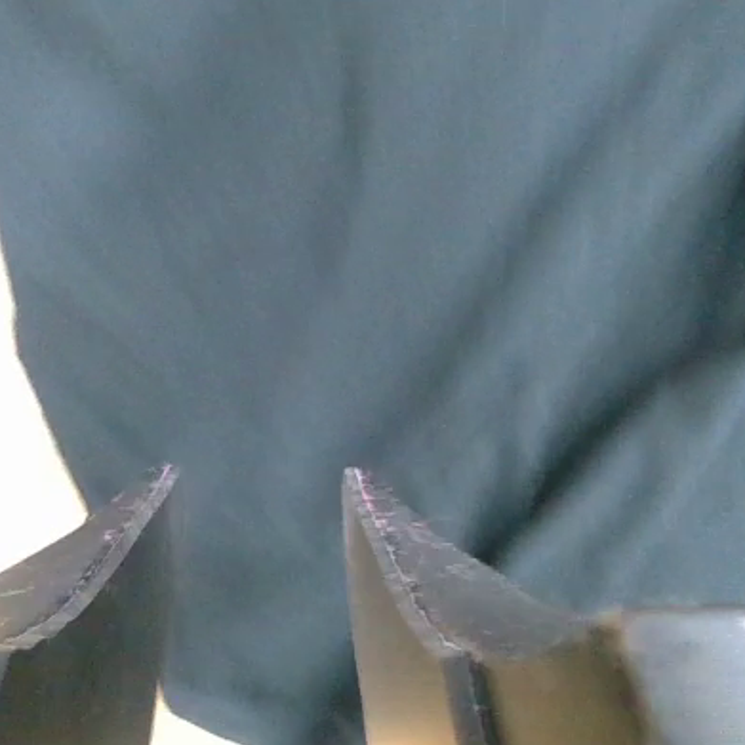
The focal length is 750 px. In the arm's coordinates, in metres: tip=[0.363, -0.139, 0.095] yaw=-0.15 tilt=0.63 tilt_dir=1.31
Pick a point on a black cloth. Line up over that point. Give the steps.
Black cloth: pixel (507, 223)
Spot straight below the gripper: (251, 391)
Gap right in the picture ≈ 0.074 m
Gap up in the picture ≈ 0.048 m
Picture right, in the arm's axes = (cos(yaw), sin(yaw)) = (cos(-0.15), sin(-0.15)) = (0.989, -0.149)
Picture up, in the arm's axes = (-sin(yaw), cos(yaw)) = (0.149, 0.989)
Move = gap right * picture right + gap up * picture up = 0.074 * (0.989, -0.149) + 0.048 * (0.149, 0.989) = (0.080, 0.036) m
Target = tip + move = (0.363, -0.139) + (0.080, 0.036) = (0.443, -0.103) m
Length of the move = sqrt(0.080^2 + 0.036^2) = 0.088 m
Lined up already (within 0.02 m)? 0.088 >= 0.02, so no
